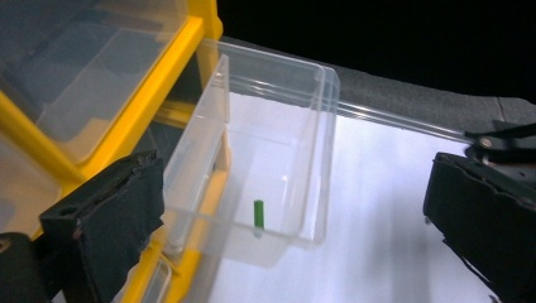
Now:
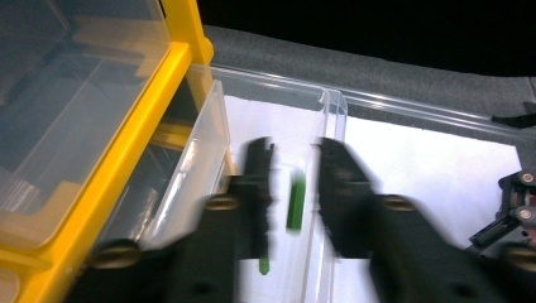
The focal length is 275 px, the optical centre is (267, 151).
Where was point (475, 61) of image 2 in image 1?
[450, 79]
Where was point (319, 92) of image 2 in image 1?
[315, 69]
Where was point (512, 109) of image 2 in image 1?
[482, 126]
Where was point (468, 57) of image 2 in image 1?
[444, 75]
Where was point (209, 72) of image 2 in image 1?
[217, 48]
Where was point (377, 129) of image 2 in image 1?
[361, 127]
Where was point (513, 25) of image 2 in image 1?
[483, 49]
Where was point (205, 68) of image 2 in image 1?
[214, 43]
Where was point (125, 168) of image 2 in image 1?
[147, 114]
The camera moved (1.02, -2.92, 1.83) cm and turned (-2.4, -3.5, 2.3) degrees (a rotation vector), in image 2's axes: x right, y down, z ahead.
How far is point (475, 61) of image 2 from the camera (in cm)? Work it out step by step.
Match in image 1: (450, 79)
Lens distortion: small
Corrected for the turn = (450, 79) rotated by (2.4, 3.5, -2.3) degrees = (474, 55)
Disparity in y = 55 - 61 = -6 px, too small to triangulate
Depth by eye ≈ 107.9 cm
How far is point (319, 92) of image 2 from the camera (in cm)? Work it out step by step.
Match in image 1: (315, 69)
Lens distortion: small
Corrected for the turn = (315, 69) rotated by (2.4, 3.5, -2.3) degrees = (330, 53)
Disparity in y = 53 - 92 = -39 px
Pixels from centre = 53 - 151 = -98 px
Depth = (focal length * move down - pixels from centre * move ahead) / disparity = (275 * (-2.92) - (-98) * 1.83) / (-39) = (-803 - (-179.34)) / (-39) = -623.66 / (-39) = 16.0 cm
